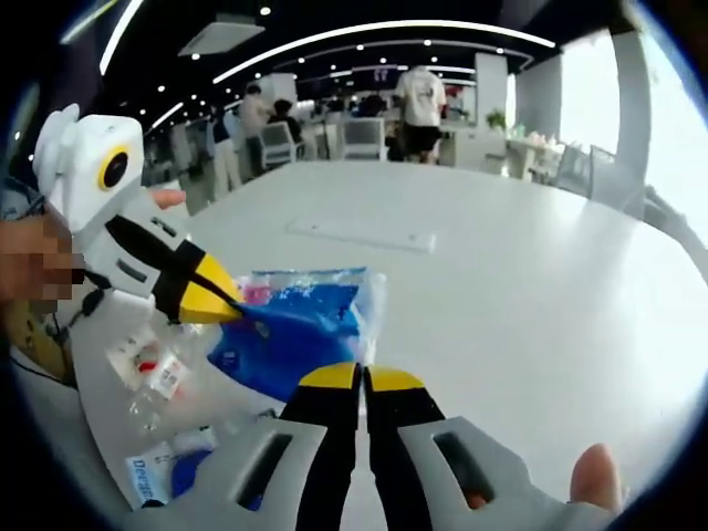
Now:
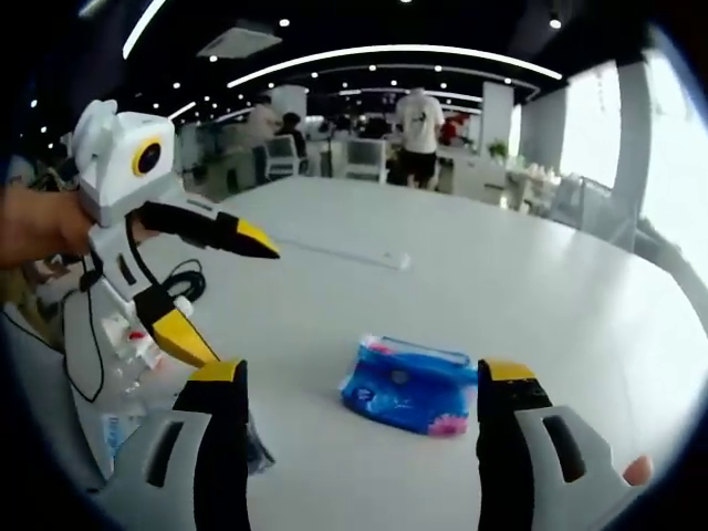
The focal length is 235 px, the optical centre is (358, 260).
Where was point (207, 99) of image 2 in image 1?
[194, 97]
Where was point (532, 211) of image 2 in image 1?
[536, 180]
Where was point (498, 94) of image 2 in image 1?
[491, 65]
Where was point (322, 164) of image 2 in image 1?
[319, 147]
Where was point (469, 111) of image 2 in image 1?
[462, 83]
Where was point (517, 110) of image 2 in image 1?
[511, 79]
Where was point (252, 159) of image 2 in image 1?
[247, 151]
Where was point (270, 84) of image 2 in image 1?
[257, 74]
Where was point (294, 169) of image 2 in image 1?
[292, 156]
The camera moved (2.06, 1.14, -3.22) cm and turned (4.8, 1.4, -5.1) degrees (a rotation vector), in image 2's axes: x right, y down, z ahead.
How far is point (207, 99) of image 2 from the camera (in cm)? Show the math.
Match in image 1: (194, 97)
Lens distortion: too large to triangulate
Depth ≈ 359.3 cm
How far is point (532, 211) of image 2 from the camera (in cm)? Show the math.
Match in image 1: (536, 180)
Lens distortion: too large to triangulate
Depth ≈ 194.3 cm
